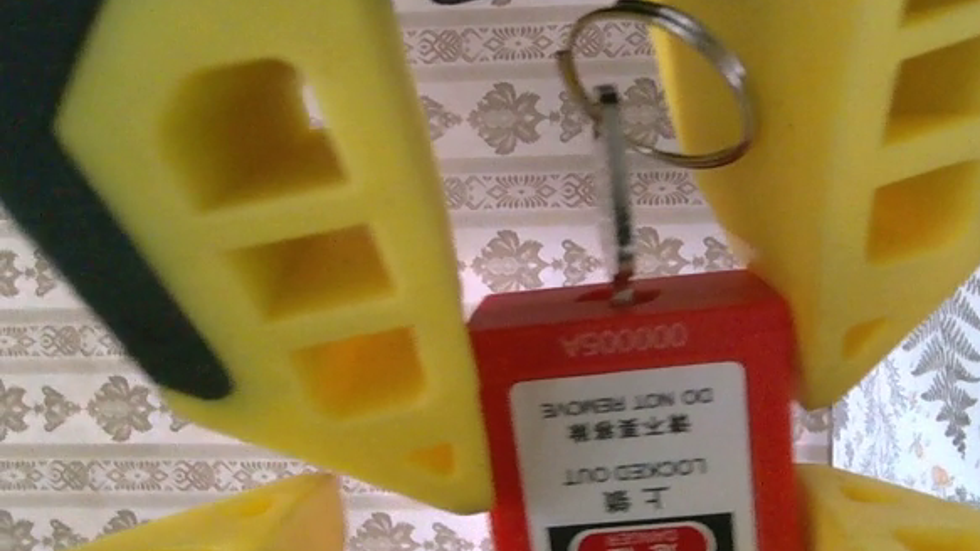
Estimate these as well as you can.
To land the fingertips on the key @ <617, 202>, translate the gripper one centimetre to the right, five centimetres up and zero centimetres forward.
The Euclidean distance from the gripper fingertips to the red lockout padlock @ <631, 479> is two centimetres.
